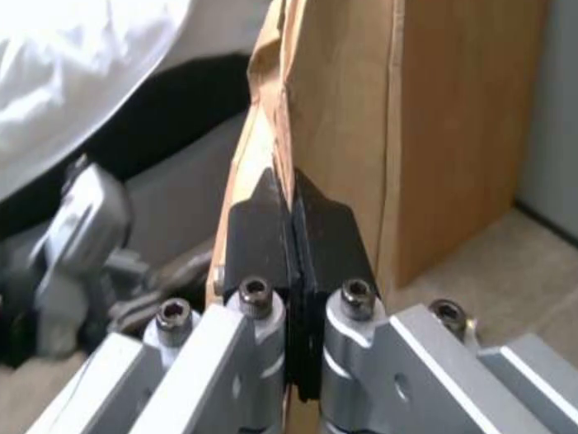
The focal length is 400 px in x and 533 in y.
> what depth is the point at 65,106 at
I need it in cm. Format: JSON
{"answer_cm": 71.4}
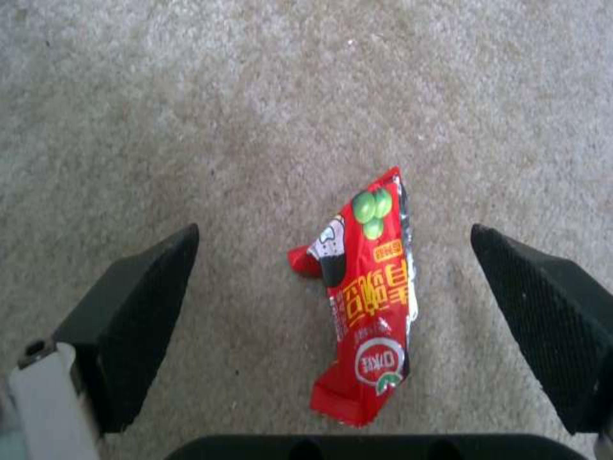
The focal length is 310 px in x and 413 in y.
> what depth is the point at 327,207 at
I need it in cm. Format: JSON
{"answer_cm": 14.1}
